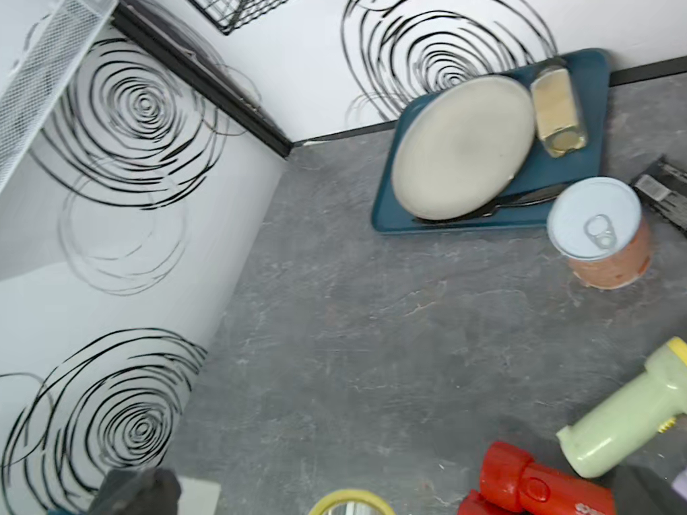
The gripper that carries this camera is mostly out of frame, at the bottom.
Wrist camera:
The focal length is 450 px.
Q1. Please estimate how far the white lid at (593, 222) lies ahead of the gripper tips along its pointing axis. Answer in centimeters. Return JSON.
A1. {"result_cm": 29.0}

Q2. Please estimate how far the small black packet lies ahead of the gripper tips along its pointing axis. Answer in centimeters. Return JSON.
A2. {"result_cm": 31.9}

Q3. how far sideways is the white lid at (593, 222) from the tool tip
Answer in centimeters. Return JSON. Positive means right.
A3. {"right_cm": 16.5}

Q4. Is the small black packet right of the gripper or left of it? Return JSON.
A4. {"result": "right"}

